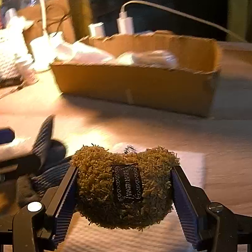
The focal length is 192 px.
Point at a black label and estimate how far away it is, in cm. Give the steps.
Pixel: (124, 186)
Opposite edges: (112, 184), (142, 182)
Apparent size = sqrt((142 - 112)**2 + (184 - 182)**2) = 30 px
True size ~ 1.6 cm
Distance from the camera = focal length * true size / apparent size = 192 * 1.6 / 30 = 10.2 cm
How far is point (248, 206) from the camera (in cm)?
13.3
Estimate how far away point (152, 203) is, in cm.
9.6
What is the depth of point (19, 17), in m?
0.404
